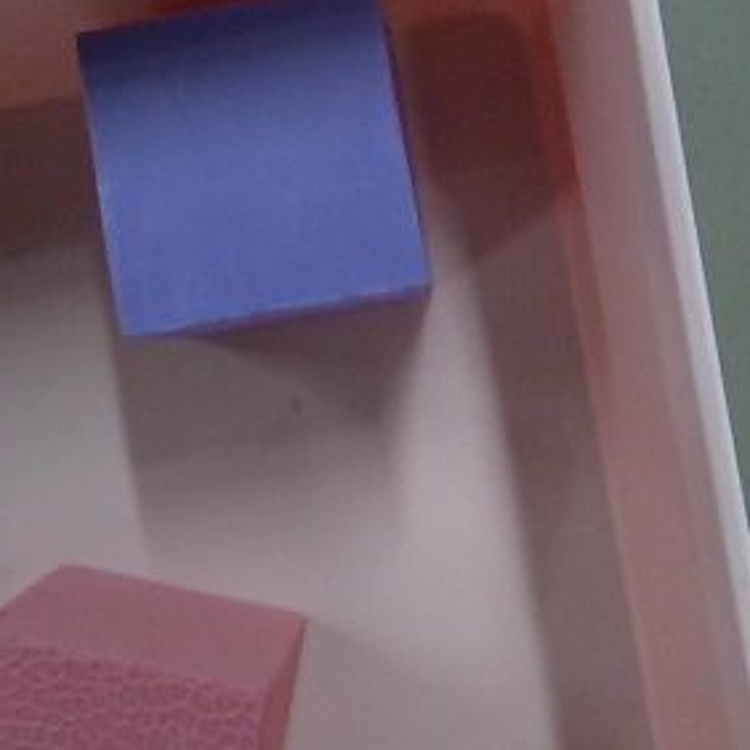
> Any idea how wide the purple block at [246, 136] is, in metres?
Approximately 0.060 m.
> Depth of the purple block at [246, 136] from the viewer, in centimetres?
Approximately 23.8 cm.
